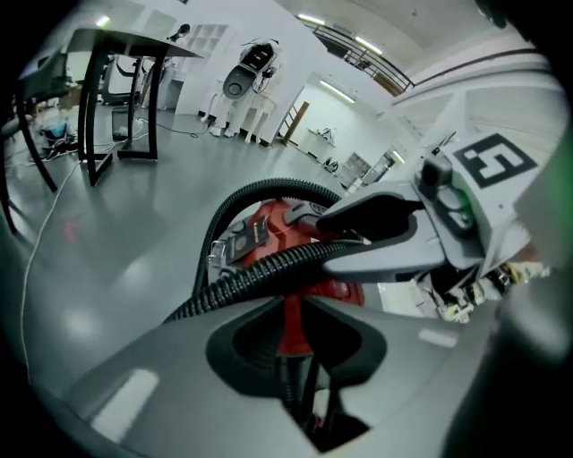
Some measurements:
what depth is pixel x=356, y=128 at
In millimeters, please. Estimated at 3753 mm.
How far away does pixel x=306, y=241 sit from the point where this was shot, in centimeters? Approximately 19.4 cm.
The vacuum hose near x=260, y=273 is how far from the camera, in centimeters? Approximately 12.2 cm.
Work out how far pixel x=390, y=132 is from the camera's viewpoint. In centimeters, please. 356.0 cm or so.
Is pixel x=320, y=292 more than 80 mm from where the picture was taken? yes
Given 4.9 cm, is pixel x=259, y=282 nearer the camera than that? no
